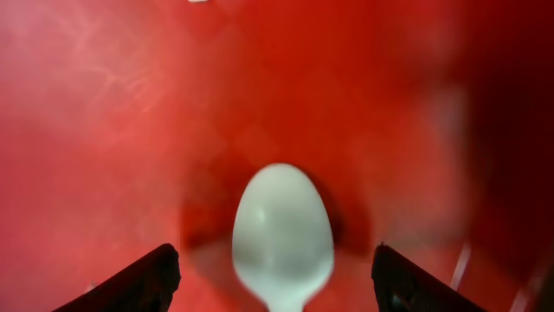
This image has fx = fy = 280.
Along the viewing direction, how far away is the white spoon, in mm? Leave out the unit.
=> 96
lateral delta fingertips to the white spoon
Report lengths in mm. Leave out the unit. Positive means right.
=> 3
